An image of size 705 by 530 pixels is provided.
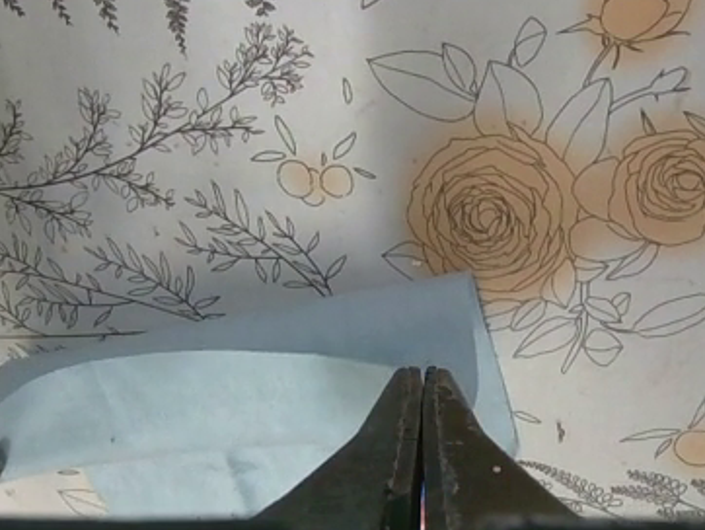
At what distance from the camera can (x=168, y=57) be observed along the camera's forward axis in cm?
18.9

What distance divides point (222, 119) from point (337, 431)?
8.1 centimetres

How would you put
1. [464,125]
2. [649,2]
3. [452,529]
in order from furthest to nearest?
[464,125], [649,2], [452,529]

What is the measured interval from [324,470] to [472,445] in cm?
2.0

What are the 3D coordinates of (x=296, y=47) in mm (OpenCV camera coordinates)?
(-12, -50, 178)

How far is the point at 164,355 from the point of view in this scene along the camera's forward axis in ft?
0.610

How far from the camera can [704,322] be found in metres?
0.170

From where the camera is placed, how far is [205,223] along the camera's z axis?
0.201m

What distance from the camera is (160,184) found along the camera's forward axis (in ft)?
0.661

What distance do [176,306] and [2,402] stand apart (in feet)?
0.157

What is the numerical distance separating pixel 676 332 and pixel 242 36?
12.3 centimetres

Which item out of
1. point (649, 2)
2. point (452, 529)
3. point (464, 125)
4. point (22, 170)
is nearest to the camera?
point (452, 529)

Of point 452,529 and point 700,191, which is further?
point 700,191

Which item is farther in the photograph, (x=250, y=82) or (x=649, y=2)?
(x=250, y=82)

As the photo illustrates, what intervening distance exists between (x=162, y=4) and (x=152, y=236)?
5.9 centimetres

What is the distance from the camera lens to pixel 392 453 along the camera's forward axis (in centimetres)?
9.7

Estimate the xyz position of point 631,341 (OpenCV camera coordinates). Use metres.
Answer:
(0.067, 0.018, 0.177)

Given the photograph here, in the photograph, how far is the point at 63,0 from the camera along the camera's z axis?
0.192 metres

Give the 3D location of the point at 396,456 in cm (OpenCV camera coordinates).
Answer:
(0.6, 2.4, 9.6)

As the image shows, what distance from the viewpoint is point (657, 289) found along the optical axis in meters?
0.171

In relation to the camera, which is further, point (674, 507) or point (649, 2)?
point (674, 507)

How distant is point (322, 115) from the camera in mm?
182

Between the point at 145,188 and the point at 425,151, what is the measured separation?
0.246ft
